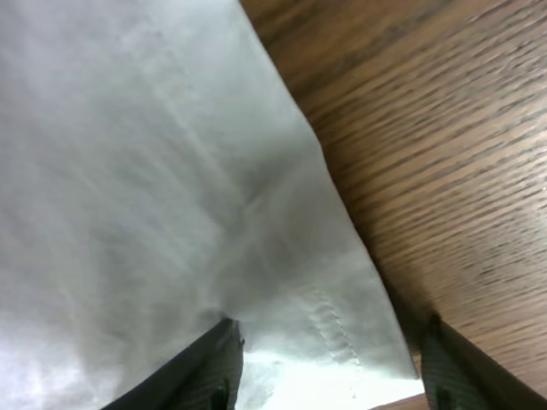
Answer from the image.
- need to line the fingers up with the white cloth at (157, 214), which way, left or right?
= left
- Would you say the end effector should go up or down, in its camera view, to point directly at the white cloth at (157, 214)?
= up
